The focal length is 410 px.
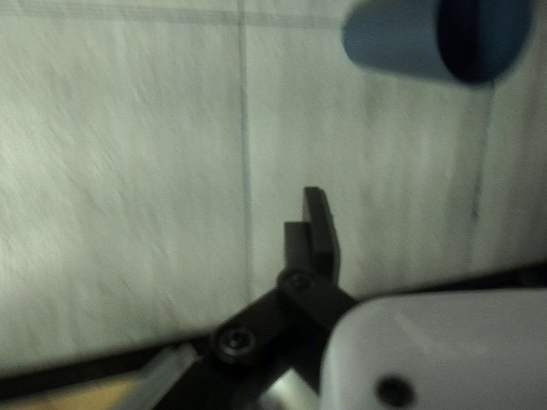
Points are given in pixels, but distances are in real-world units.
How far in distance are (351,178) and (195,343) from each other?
247 millimetres

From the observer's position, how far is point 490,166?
0.52m

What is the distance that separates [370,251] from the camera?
1.617ft

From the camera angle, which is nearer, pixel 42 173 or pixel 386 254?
pixel 42 173

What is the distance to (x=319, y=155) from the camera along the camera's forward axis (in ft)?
1.42

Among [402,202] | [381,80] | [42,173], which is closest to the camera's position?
[42,173]

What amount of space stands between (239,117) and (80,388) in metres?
0.30

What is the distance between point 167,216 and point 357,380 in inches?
13.67

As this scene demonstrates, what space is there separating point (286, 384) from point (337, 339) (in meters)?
0.42

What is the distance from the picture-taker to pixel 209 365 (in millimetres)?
95

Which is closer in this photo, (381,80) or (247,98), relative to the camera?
(247,98)

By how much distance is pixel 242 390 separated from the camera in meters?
0.09

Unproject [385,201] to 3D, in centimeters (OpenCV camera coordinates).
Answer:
(13.1, -0.4, 48.0)

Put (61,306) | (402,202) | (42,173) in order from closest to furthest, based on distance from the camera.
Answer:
(42,173) → (61,306) → (402,202)

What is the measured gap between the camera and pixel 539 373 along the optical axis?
0.224ft

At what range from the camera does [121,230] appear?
38.4cm

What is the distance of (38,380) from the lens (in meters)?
0.39

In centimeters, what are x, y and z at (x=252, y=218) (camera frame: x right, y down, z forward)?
(-2.2, 1.4, 42.7)

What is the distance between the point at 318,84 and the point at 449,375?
0.37 m

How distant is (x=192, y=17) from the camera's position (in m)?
0.35

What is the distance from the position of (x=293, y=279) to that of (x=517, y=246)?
0.58m

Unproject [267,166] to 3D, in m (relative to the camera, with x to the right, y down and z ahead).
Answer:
(-0.006, -0.040, 0.416)
